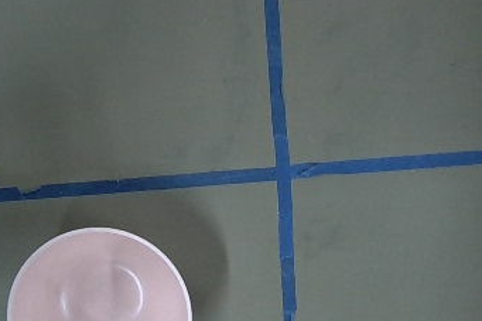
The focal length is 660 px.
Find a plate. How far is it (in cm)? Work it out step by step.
Position in the image: (99, 313)
Edges: (7, 317), (191, 317)
Size in pixels = 191 - 7 = 184 px
Physical size ≈ 12.0 cm
Depth = focal length · physical size / size in pixels = 660 · 12.0 / 184 = 43.0 cm
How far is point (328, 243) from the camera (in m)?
0.468
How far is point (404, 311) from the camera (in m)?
0.474
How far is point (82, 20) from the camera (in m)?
0.449
